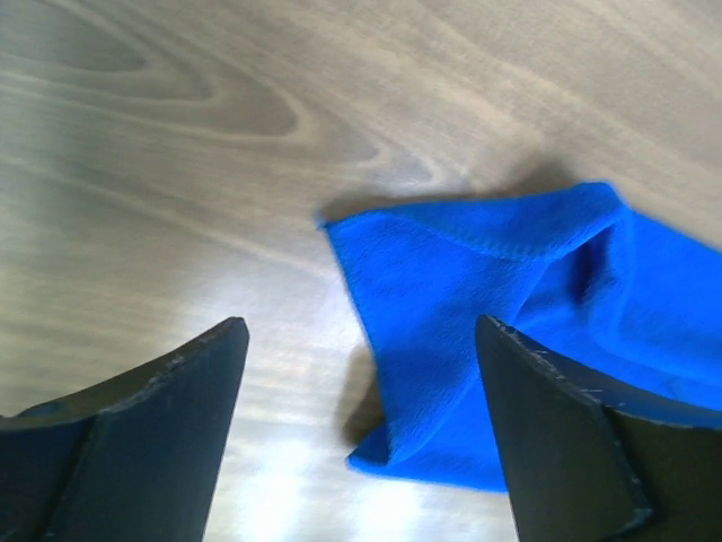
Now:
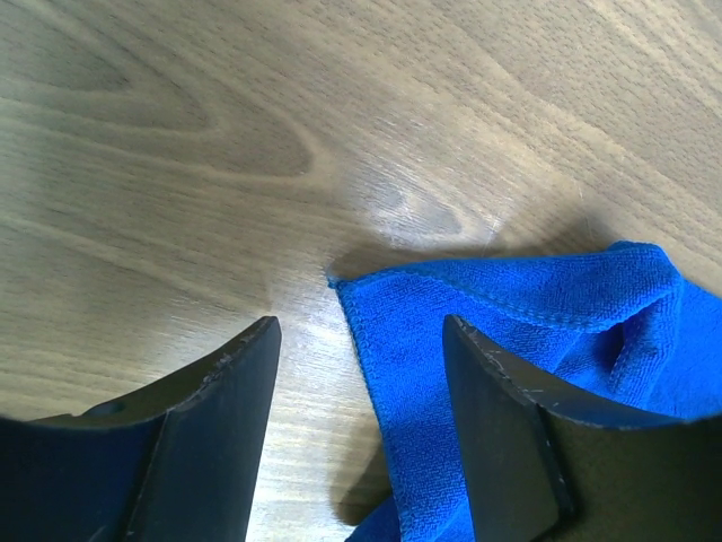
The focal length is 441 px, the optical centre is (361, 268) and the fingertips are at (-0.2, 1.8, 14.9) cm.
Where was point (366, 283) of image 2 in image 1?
[349, 225]
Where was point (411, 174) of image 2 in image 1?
[382, 130]
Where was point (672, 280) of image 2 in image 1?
[616, 211]
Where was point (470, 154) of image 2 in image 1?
[434, 110]
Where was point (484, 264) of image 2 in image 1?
[454, 207]
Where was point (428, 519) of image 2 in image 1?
[412, 430]
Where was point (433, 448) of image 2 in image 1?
[419, 372]
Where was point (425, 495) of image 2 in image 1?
[411, 409]
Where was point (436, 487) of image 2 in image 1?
[420, 402]
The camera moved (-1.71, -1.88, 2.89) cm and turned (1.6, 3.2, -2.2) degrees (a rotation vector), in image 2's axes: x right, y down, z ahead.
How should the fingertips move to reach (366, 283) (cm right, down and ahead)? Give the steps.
Same point in image 1: (349, 225)
Lens distortion: small
With the camera's turn undone = (349, 225) rotated by (-1.6, -3.2, 2.2) degrees = (326, 236)
Disparity in y = 236 − 283 = -47 px
Pixels from centre = 236 − 268 = -32 px
Depth = (focal length × move down − pixels from centre × move ahead) ÷ disparity = (441 × (-1.88) − (-32) × 2.89) ÷ (-47) = (-829.08 − (-92.48)) ÷ (-47) = -736.6 ÷ (-47) = 15.7 cm
Right of the camera = (x − centre x) × depth ÷ focal length = (366 − 361) × 15.7 ÷ 441 = 0.2 cm
Down from the camera = (y − centre y) × depth ÷ focal length = (283 − 268) × 15.7 ÷ 441 = 0.5 cm
Offset = (right, down, depth) − fingertips = (0.2, 0.5, 15.7) − (-0.2, 1.8, 14.9) = (0.4, -1.3, 0.8) cm
Is that point where the fingertips would close? maybe
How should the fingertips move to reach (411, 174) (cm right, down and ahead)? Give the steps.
Same point in image 1: (382, 130)
Lens distortion: small
With the camera's turn undone = (382, 130) rotated by (-1.6, -3.2, 2.2) degrees = (362, 144)
Disparity in x = 362 − 411 = -49 px
Pixels from centre = 362 − 361 = 1 px
Depth = (focal length × move right − pixels from centre × move ahead) ÷ disparity = (441 × (-1.71) − 1 × 2.89) ÷ (-49) = (-754.11 − 2.89) ÷ (-49) = -757 ÷ (-49) = 15.4 cm
Right of the camera = (x − centre x) × depth ÷ focal length = (411 − 361) × 15.4 ÷ 441 = 1.7 cm
Down from the camera = (y − centre y) × depth ÷ focal length = (174 − 268) × 15.4 ÷ 441 = -3.3 cm
Offset = (right, down, depth) − fingertips = (1.7, -3.3, 15.4) − (-0.2, 1.8, 14.9) = (1.9, -5.1, 0.5) cm
Is that point where the fingertips would close? no
